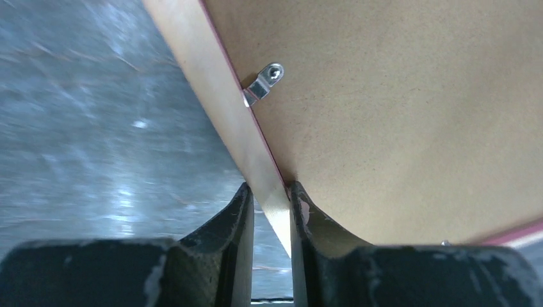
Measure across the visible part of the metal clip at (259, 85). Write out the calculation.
Physical size: about 2.2 cm
Edges: (244, 102), (280, 65)
Size in the image = sqrt((280 - 244)^2 + (102 - 65)^2) = 52 px
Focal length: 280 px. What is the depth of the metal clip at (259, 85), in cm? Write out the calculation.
Distance from the camera = focal length * physical size / size in the image = 280 * 2.2 / 52 = 11.8 cm
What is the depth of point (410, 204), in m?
0.184
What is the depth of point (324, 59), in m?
0.118
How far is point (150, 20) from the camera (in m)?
0.101
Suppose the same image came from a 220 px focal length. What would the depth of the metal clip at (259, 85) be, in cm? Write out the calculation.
Distance from the camera = focal length * physical size / size in the image = 220 * 2.2 / 52 = 9.3 cm
